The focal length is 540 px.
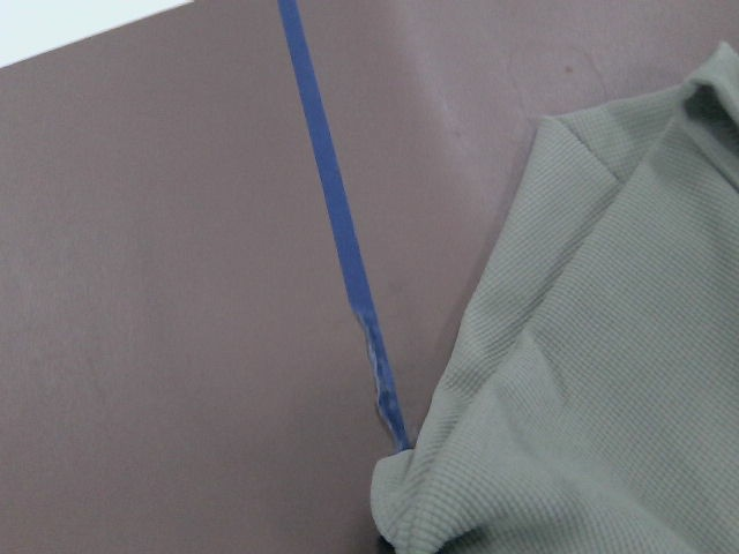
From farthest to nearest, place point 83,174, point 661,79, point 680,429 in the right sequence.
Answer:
point 83,174
point 661,79
point 680,429

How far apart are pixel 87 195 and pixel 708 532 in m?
0.312

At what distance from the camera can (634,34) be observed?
0.846 feet

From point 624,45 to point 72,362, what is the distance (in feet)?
0.987

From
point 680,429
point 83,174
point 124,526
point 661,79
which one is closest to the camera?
point 680,429

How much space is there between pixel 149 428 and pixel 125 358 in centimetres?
3.6

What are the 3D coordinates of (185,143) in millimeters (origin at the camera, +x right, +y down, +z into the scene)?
(-96, -71, 280)

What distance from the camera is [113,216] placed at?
0.896 feet

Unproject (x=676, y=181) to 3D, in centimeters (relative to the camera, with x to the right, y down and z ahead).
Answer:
(13.2, -4.2, 23.1)

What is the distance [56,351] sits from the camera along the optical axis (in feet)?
0.828

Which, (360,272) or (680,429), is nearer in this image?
(680,429)

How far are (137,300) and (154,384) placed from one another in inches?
1.67

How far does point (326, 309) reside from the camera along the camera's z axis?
23.8cm

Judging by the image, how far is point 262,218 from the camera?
0.847 feet

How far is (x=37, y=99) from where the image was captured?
12.02 inches

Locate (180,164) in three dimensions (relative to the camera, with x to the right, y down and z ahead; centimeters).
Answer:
(-9.7, -6.0, 27.6)

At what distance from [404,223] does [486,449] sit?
0.338ft

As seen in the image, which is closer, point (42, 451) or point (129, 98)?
point (42, 451)

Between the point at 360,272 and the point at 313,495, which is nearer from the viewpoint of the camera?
the point at 313,495

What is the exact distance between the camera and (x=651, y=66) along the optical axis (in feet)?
0.823

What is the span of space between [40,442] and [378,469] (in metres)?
0.151

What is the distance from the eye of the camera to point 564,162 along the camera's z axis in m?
0.242

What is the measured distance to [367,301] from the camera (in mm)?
236
